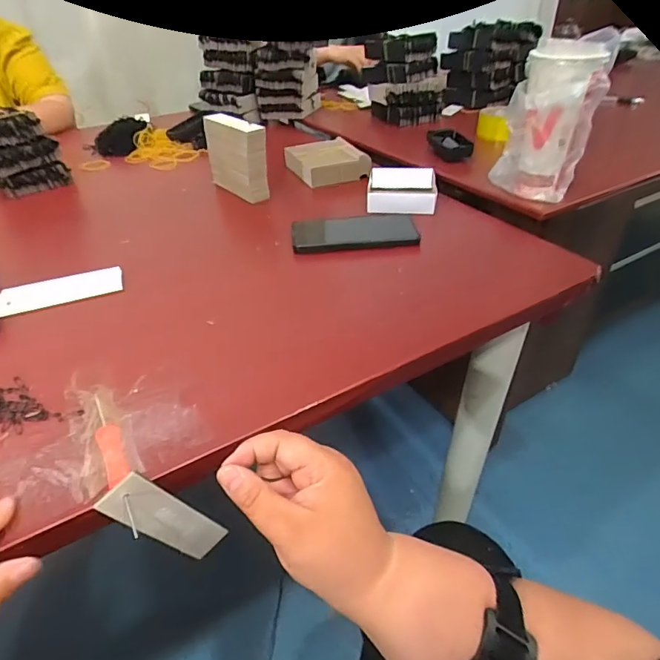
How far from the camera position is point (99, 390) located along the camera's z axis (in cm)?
40.1

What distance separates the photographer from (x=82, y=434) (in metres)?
0.365

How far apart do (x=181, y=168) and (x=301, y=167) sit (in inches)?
9.91

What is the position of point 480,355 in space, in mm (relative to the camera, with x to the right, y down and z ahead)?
(205, 35, 635)

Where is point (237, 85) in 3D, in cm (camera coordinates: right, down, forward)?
(-19.5, -51.6, 98.2)

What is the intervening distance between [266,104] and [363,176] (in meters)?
0.393

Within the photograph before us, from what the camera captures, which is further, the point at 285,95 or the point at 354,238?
the point at 285,95

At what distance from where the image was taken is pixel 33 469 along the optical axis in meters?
0.341

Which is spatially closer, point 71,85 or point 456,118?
point 456,118

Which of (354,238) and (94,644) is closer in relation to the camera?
(354,238)

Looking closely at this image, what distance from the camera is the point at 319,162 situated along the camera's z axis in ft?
2.423

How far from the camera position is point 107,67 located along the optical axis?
66.24 inches

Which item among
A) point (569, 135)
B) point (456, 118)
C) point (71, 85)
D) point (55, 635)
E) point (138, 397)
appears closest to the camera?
point (138, 397)

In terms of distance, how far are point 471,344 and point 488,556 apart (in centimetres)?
31.1

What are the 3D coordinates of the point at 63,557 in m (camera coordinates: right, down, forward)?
(-0.521, 0.444, 0.909)

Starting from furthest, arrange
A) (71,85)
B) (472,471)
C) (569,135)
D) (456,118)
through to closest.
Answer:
1. (71,85)
2. (456,118)
3. (472,471)
4. (569,135)

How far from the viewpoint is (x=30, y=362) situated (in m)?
0.437

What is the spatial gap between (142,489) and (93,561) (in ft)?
2.513

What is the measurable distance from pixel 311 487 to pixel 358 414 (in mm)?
1064

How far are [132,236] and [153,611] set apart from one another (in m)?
0.727

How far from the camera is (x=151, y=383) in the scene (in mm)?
410

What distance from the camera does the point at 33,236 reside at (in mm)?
853

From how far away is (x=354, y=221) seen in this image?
0.602m
